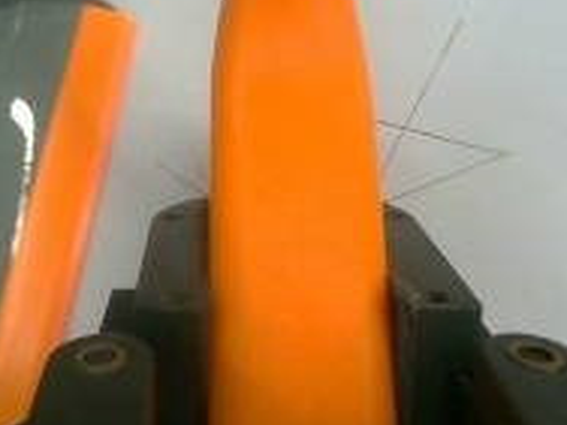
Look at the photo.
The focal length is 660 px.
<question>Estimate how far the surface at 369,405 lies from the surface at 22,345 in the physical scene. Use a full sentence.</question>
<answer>The distance separating the surface at 22,345 and the surface at 369,405 is roughly 4.5 in.</answer>
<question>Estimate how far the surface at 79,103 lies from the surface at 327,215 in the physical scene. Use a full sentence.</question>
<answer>The estimated distance from the surface at 79,103 to the surface at 327,215 is 4.8 in.</answer>
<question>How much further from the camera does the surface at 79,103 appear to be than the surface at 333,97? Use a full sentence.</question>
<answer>Along the optical axis, the surface at 79,103 is offset behind the surface at 333,97 by 3.7 in.</answer>
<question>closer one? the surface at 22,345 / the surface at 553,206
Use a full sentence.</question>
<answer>Depth-wise, of the surface at 22,345 and the surface at 553,206, the nearer is the surface at 22,345.</answer>
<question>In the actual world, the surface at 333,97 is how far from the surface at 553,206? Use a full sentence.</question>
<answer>The distance of the surface at 333,97 from the surface at 553,206 is about 4.7 in.</answer>
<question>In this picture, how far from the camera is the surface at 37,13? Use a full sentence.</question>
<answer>The surface at 37,13 has a depth from the camera of 7.8 in.</answer>
